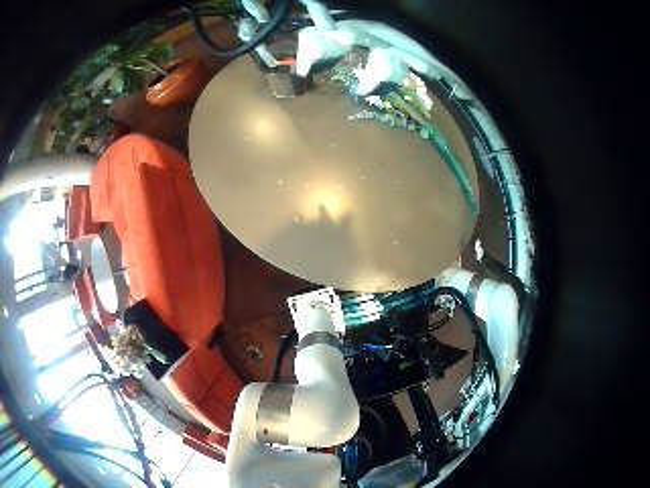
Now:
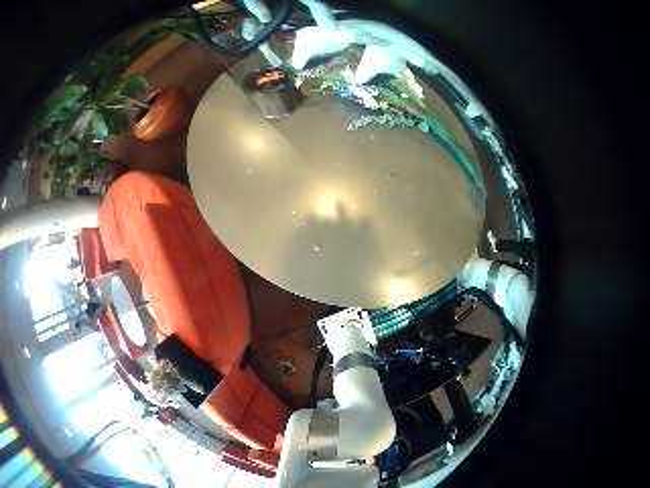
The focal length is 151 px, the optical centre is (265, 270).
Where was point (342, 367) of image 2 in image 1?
[306, 343]
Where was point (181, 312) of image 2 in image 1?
[156, 278]
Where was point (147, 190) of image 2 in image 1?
[144, 153]
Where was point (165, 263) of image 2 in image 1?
[148, 224]
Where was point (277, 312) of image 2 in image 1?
[252, 295]
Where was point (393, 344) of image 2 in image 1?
[361, 336]
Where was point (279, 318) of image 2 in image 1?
[253, 301]
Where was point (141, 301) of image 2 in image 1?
[118, 268]
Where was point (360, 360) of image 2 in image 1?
[325, 340]
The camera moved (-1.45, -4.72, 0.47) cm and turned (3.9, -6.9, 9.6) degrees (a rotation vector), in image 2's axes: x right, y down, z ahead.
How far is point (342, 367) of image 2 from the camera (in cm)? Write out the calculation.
Same point in image 1: (306, 343)
Lens distortion: too large to triangulate
Depth ≈ 24.7 cm
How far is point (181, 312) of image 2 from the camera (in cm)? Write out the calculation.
Same point in image 1: (156, 278)
Lens distortion: too large to triangulate
Depth ≈ 66.2 cm
